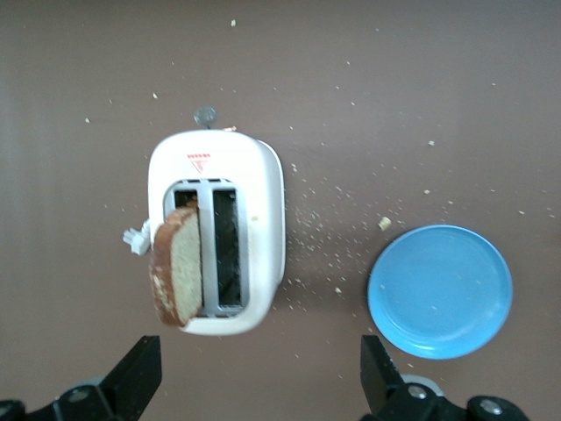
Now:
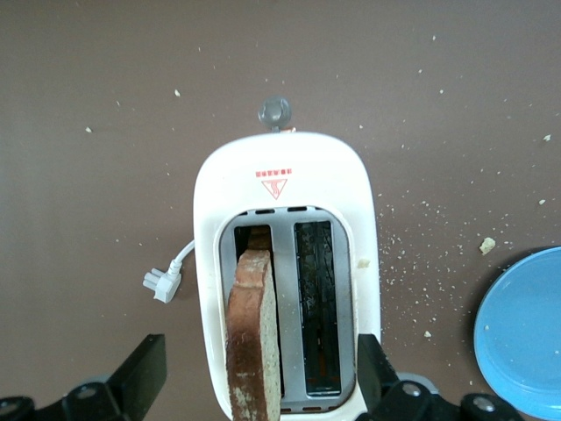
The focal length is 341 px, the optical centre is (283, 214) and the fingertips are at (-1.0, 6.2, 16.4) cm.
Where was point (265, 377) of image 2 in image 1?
[174, 275]
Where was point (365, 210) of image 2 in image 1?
[258, 184]
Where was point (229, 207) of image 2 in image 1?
[170, 177]
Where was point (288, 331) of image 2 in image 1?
[208, 262]
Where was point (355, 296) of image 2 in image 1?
[249, 240]
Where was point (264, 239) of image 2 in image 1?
[194, 200]
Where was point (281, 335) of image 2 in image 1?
[203, 265]
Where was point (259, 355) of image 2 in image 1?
[169, 259]
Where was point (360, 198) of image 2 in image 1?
[255, 175]
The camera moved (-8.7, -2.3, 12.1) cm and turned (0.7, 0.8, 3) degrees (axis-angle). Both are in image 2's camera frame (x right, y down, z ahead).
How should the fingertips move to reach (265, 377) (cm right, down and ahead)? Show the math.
In image 1: (174, 275)
Lens distortion: small
Without the rotation = (174, 275) rotated by (-0.7, -0.8, -3) degrees = (172, 285)
Shift in x = 172 - 265 = -93 px
Pixels from centre = 172 - 283 = -111 px
Depth = (focal length * move right - pixels from centre * move ahead) / shift = (341 * (-8.7) - (-111) * 12.1) / (-93) = (-2966.7 - (-1343.1)) / (-93) = -1623.6 / (-93) = 17.5 cm
Right of the camera = (x - centre x) * depth / focal length = (265 - 283) * 17.5 / 341 = -0.9 cm
Down from the camera = (y - centre y) * depth / focal length = (377 - 214) * 17.5 / 341 = 8.4 cm
From the fingertips = (right, down, depth) - fingertips = (-0.9, 8.4, 17.5) - (-1.0, 6.2, 16.4) = (0.1, 2.2, 1.1) cm
Would the fingertips close on that exact spot? no
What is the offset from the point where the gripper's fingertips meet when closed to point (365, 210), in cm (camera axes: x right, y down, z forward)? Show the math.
In image 1: (258, 184)
Lens distortion: small
Without the rotation = (258, 184) rotated by (-0.7, -0.8, -3) degrees = (252, 190)
Shift in x = 252 - 365 = -113 px
Pixels from centre = 252 - 283 = -31 px
Depth = (focal length * move right - pixels from centre * move ahead) / shift = (341 * (-8.7) - (-31) * 12.1) / (-113) = (-2966.7 - (-375.1)) / (-113) = -2591.6 / (-113) = 22.9 cm
Right of the camera = (x - centre x) * depth / focal length = (365 - 283) * 22.9 / 341 = 5.5 cm
Down from the camera = (y - centre y) * depth / focal length = (210 - 214) * 22.9 / 341 = -0.3 cm
From the fingertips = (right, down, depth) - fingertips = (5.5, -0.3, 22.9) - (-1.0, 6.2, 16.4) = (6.5, -6.5, 6.5) cm
Would the fingertips close on that exact spot? no
